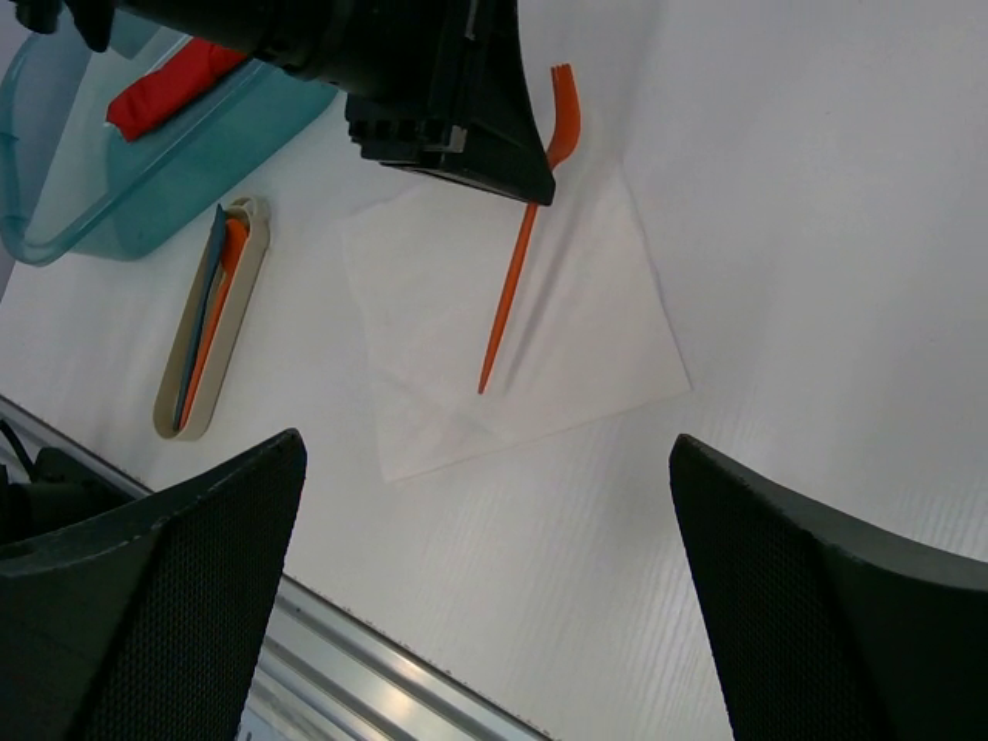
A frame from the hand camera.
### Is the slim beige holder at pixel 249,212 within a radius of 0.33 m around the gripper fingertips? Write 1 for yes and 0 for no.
0

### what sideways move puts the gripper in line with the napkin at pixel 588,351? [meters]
right: 0.055 m

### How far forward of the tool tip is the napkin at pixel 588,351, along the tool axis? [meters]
0.150 m

